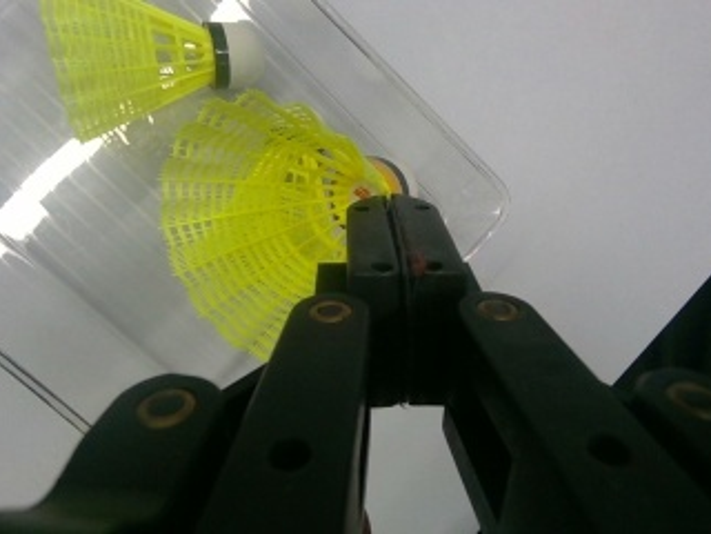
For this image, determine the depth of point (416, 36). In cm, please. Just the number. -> 23.6
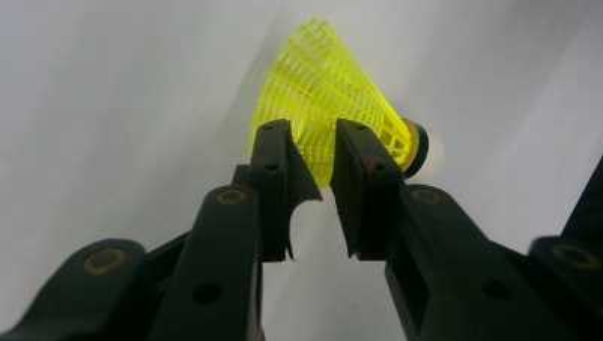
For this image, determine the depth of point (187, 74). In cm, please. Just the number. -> 13.6
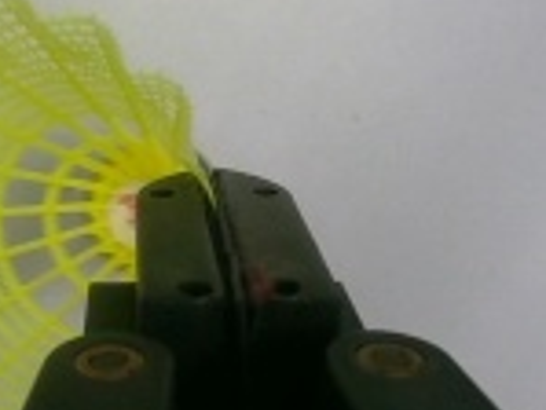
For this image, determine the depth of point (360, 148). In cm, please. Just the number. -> 19.3
